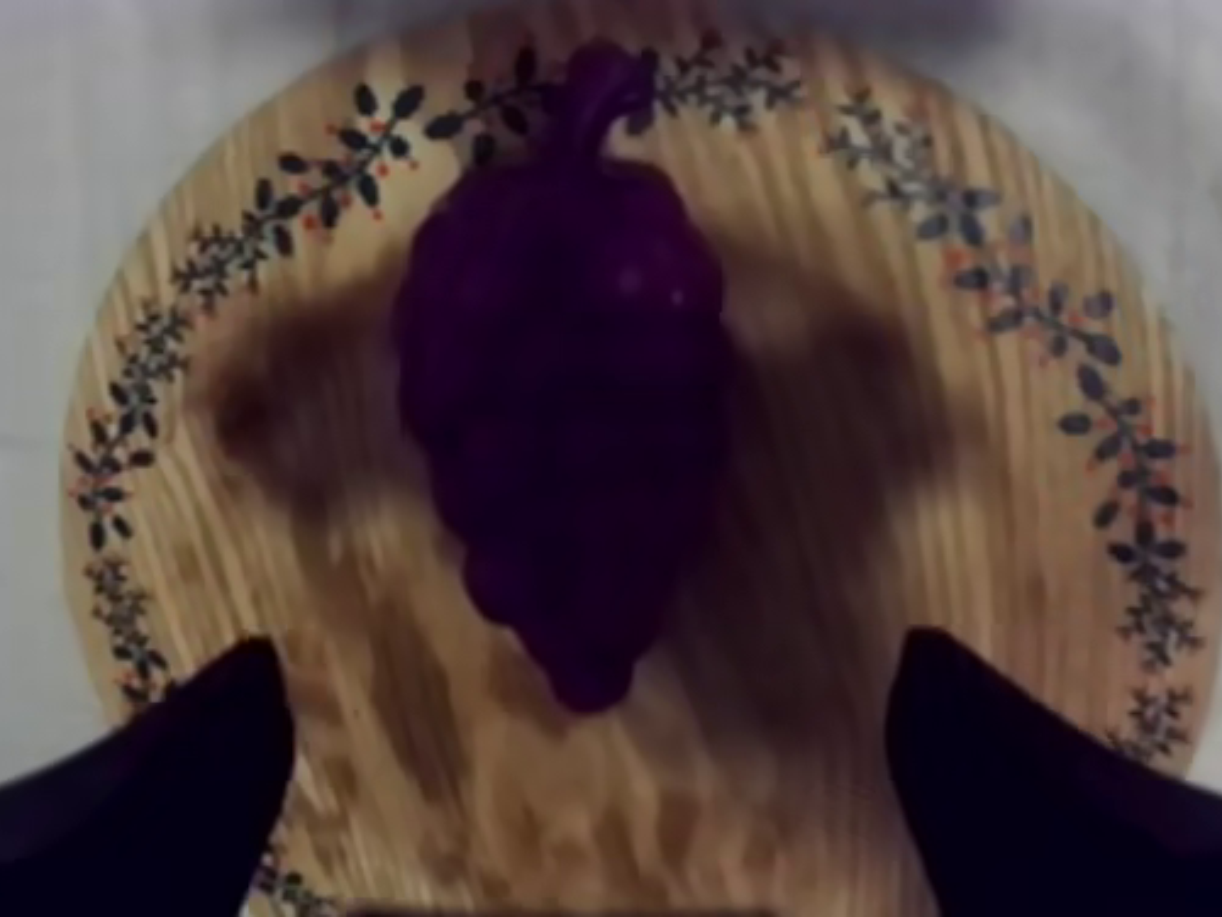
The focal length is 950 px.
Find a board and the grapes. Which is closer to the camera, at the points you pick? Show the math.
Board: at (954, 488), depth ≈ 19.9 cm
Grapes: at (569, 367), depth ≈ 16.0 cm
Comparison: 16.0 < 19.9
Answer: grapes
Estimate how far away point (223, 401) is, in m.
0.220
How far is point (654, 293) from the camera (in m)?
0.158
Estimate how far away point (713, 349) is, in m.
0.168
